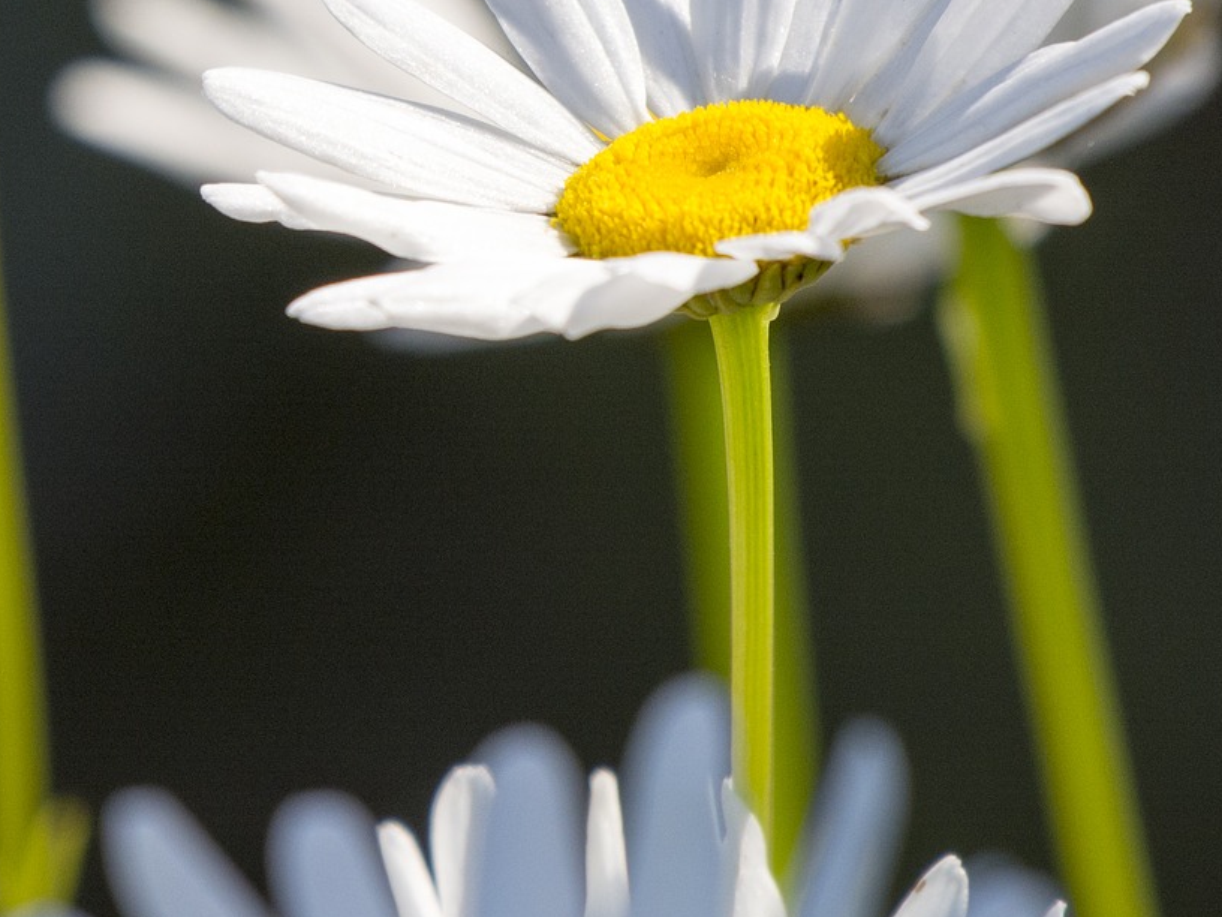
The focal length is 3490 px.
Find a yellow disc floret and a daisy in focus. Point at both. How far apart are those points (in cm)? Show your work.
Yellow disc floret: pixel (712, 177), depth: about 18.3 cm
Daisy in focus: pixel (712, 87), depth: about 19.2 cm
Gap in the image plane: about 0.5 cm
Depth gap = 19.2 - 18.3 = 0.9 cm
Total distance = sqrt(gap in the image plane^2 + depth gap^2) = sqrt(0.5^2 + 0.9^2) = 1.0 cm
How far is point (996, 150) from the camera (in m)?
0.169
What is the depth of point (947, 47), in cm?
18.1
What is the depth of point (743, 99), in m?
0.191
